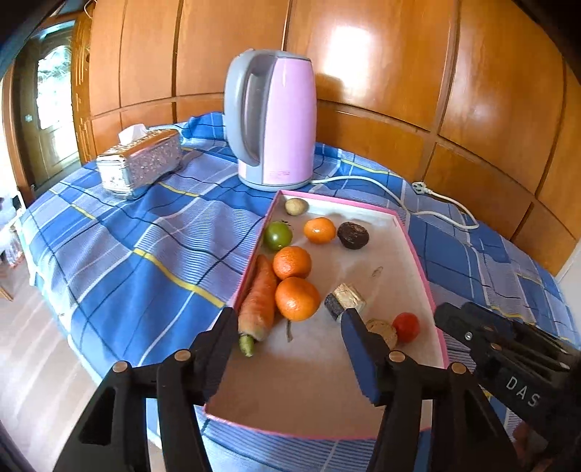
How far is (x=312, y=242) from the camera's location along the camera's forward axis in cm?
28.0

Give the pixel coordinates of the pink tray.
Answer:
[399,272]

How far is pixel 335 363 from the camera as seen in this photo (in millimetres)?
169

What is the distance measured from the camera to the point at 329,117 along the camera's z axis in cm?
45.9

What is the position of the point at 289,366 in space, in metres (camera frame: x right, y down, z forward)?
(0.001, 0.092, 0.165)

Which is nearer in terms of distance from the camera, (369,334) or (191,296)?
(369,334)

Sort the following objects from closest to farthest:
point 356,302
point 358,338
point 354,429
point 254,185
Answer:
point 358,338 → point 354,429 → point 356,302 → point 254,185

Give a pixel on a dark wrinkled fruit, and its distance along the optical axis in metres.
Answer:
(353,235), 0.269 metres

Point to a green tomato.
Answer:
[277,236]

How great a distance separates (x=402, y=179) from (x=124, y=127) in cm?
106.6

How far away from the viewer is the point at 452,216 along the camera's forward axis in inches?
15.48

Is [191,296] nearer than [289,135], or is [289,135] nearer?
[191,296]

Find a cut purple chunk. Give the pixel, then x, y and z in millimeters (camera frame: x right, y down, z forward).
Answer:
(344, 301), at (50, 44, 192)

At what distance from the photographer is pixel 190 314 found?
0.19 metres

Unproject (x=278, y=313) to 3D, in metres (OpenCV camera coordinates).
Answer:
(-0.009, 0.055, 0.200)

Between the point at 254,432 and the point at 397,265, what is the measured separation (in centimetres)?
24.8

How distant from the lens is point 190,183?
0.39 metres

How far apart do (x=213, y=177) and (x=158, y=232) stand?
19.4 centimetres

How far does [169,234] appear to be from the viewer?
26.4 centimetres

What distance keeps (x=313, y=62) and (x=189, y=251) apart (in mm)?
496

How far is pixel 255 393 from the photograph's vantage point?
0.473 ft
